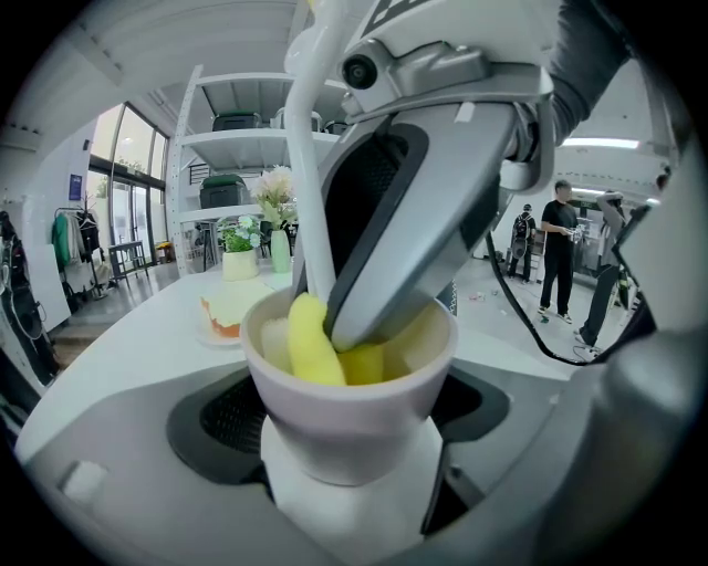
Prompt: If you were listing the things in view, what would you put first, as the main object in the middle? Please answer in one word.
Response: Bowl

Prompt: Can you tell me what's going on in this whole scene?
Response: A grey gripper reaches into a pale, rounded container that has something yellow inside, with a long white rod rising beside it. Behind it is a white table with plants, and farther back are shelves and tall windows. A few people stand on the right side of the bright room.

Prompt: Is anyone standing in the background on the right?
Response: Yes, a few people are standing there.

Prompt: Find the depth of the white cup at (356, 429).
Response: 0.037 metres.

